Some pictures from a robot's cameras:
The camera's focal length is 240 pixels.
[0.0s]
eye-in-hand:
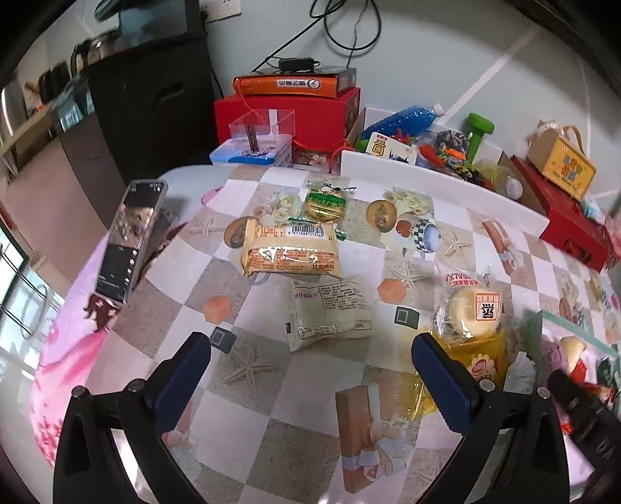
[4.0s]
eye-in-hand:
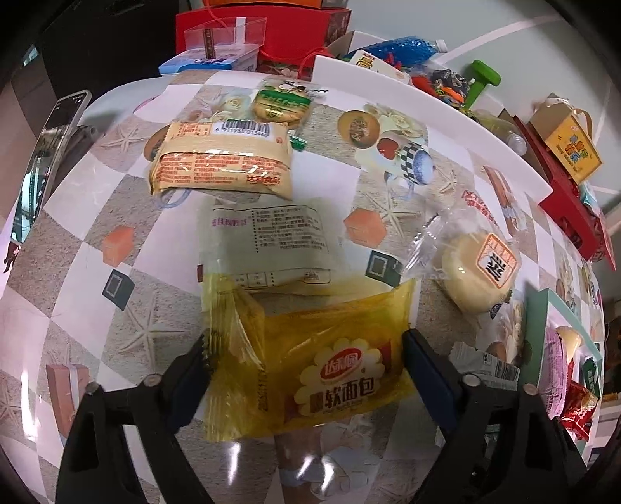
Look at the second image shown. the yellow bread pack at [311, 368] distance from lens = 9.5 cm
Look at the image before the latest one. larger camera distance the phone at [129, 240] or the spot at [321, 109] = The spot at [321, 109]
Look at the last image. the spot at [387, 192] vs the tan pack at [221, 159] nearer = The tan pack at [221, 159]
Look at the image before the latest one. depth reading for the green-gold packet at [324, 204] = 27.1 cm
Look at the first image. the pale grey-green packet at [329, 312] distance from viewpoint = 19.9 cm
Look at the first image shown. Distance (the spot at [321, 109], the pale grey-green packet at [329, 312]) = 39.3 cm
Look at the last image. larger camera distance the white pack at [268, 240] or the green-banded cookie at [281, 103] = The green-banded cookie
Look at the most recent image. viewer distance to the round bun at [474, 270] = 11.7 cm
